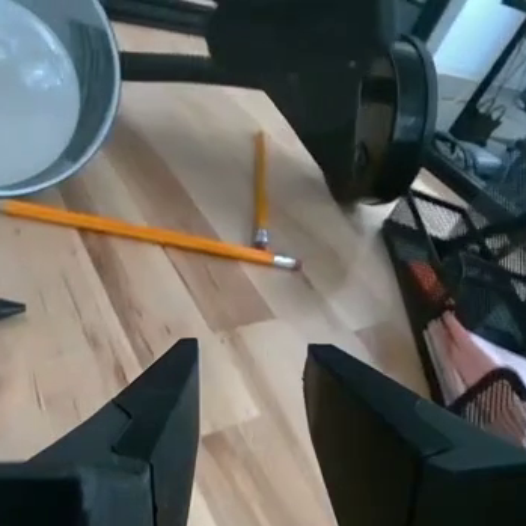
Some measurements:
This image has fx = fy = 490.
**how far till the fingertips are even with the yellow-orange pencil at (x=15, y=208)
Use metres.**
0.159

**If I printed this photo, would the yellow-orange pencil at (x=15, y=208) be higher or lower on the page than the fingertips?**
higher

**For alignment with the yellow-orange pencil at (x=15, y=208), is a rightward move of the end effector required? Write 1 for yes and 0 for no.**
0

